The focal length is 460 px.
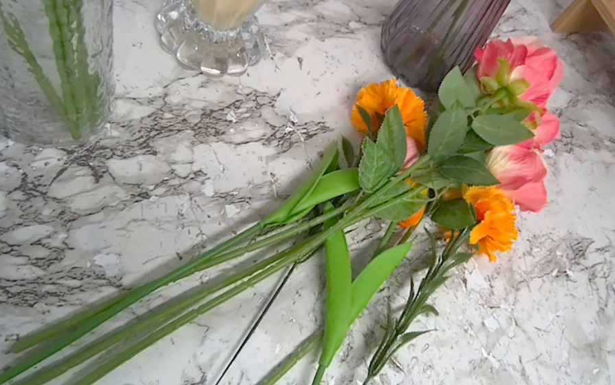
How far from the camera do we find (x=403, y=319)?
0.343 meters

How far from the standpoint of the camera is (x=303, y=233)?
36.9cm

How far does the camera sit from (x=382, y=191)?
1.203ft

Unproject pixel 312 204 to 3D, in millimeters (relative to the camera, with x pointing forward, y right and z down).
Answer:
(350, 6, 8)

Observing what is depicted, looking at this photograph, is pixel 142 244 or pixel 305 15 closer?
pixel 142 244

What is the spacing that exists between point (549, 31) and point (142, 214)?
1.972ft

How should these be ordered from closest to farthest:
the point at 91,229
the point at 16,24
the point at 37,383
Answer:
the point at 16,24 → the point at 37,383 → the point at 91,229

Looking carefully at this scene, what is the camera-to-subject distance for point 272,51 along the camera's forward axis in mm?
443

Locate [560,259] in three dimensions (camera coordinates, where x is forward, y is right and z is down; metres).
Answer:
(0.454, 0.259, 0.064)

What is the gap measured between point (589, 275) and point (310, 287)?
1.004 ft

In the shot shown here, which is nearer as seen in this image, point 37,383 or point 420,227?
point 37,383

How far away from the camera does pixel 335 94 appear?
446 millimetres

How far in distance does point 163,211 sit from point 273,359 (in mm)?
125

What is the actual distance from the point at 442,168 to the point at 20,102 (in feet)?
0.989

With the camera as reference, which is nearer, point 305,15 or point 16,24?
point 16,24

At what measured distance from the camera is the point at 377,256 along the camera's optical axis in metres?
0.349

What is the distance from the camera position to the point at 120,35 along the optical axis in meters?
0.393

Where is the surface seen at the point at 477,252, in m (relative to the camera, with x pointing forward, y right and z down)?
(0.406, 0.154, 0.050)

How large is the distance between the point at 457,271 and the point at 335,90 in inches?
7.69

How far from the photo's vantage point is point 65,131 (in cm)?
32.7

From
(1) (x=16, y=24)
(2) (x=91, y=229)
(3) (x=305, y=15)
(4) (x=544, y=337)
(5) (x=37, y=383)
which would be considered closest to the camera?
(1) (x=16, y=24)

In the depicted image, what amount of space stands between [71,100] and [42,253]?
91mm

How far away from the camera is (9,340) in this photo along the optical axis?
287 mm
